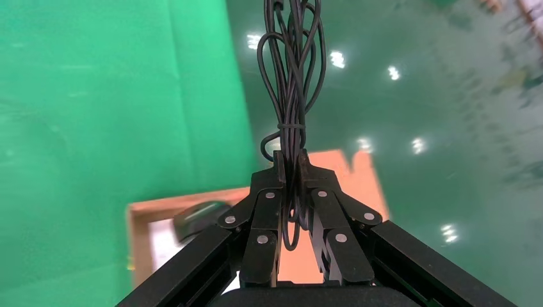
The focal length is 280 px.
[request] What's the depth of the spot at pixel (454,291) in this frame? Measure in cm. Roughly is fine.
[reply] Approximately 7 centimetres.
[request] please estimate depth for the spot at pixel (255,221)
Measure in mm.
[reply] Approximately 99 millimetres.
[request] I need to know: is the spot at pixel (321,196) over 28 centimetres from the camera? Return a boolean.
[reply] False
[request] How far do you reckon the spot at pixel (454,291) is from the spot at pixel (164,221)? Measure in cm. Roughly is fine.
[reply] Approximately 32 centimetres.
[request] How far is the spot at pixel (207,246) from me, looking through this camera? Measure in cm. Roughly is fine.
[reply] Approximately 9 centimetres.
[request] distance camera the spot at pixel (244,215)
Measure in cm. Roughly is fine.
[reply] Approximately 10 centimetres.
